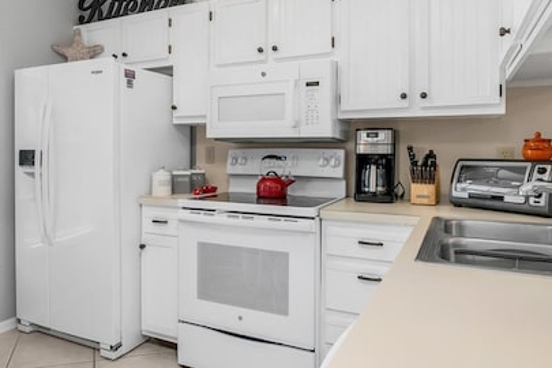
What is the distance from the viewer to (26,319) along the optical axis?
112 inches

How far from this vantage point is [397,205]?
249 cm

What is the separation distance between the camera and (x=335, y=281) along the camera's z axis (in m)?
2.24

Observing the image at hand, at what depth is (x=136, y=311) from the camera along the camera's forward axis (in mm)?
2745

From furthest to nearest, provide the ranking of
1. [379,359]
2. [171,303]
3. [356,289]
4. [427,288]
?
1. [171,303]
2. [356,289]
3. [427,288]
4. [379,359]

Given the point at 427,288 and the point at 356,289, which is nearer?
the point at 427,288

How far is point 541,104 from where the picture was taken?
247 centimetres

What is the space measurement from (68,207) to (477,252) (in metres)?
2.18

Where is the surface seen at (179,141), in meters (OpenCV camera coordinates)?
(-0.68, -0.30, 3.09)

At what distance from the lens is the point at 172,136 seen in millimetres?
3012

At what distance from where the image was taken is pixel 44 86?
2.64 meters

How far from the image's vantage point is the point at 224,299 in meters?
2.44

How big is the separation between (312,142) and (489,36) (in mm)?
1123

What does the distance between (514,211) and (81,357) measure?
2.38m

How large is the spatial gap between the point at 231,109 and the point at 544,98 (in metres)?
1.66

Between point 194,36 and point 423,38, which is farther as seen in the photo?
point 194,36

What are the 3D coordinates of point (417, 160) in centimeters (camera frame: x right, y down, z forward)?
(81, -15, 273)

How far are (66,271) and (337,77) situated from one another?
77.8 inches

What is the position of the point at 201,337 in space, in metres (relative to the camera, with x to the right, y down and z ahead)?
(-0.41, 0.82, 2.49)

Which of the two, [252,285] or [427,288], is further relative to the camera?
[252,285]

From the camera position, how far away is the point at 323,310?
2.27 metres

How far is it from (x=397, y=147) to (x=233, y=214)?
108 centimetres

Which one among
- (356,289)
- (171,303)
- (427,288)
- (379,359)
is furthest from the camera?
(171,303)
